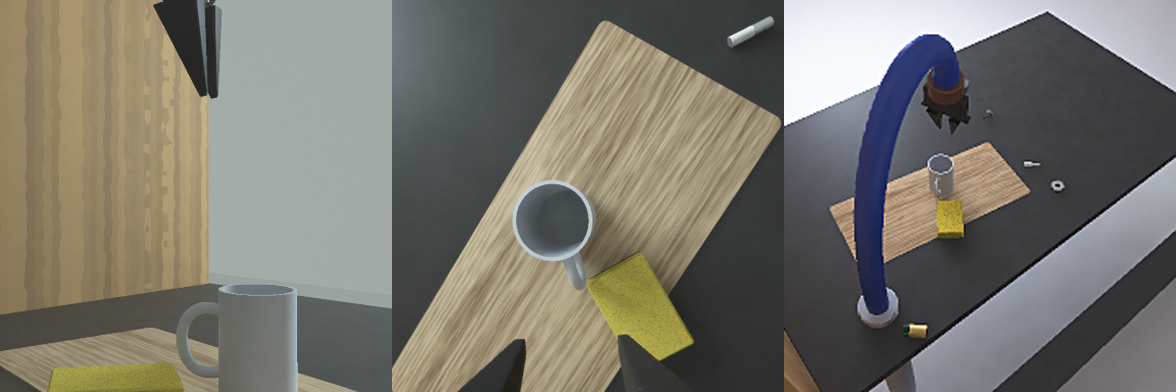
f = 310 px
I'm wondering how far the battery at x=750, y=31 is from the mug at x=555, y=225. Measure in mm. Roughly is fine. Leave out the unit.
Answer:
284
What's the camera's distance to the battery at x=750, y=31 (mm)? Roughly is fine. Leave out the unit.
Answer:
338
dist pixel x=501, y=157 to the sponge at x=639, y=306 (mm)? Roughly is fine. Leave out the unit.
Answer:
224
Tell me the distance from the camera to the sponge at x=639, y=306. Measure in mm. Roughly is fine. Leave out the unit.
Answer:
308
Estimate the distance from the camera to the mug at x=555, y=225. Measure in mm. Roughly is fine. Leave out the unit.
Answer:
344
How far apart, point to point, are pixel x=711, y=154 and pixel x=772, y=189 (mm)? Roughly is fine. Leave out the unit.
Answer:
73
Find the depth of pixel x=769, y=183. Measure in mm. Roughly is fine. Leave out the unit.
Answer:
340
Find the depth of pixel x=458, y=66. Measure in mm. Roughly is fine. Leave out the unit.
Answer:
366
